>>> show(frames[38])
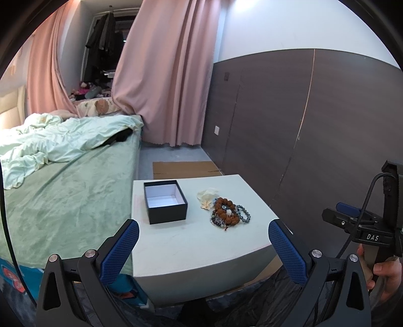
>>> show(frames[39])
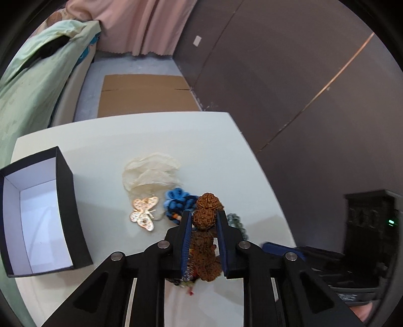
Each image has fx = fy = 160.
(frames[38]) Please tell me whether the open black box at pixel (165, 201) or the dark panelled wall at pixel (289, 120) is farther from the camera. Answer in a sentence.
The dark panelled wall is deeper.
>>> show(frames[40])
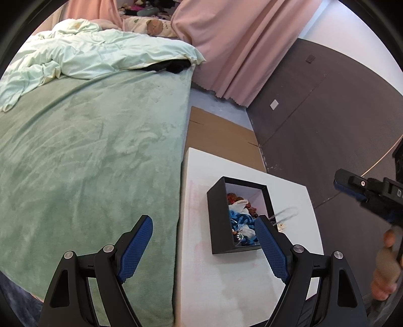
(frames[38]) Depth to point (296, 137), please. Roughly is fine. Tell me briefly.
Depth: 717mm.
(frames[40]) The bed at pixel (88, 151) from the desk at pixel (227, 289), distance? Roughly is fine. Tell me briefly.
Around 332mm, point to point.
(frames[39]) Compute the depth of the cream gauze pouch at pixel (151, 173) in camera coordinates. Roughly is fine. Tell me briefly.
About 164mm.
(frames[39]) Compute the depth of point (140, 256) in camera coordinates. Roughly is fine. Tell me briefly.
Roughly 71mm from the viewpoint.
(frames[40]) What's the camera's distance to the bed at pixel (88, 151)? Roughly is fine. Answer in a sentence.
Its depth is about 222mm.
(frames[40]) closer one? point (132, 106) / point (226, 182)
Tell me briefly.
Should be point (226, 182).
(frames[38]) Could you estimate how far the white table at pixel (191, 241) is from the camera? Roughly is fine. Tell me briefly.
Approximately 349mm.
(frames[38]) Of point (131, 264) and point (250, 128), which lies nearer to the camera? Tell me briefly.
point (131, 264)
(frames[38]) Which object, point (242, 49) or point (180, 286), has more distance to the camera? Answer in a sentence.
Point (242, 49), it's more distant.
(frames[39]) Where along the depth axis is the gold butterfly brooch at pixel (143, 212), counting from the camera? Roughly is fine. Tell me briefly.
Maybe 163mm.
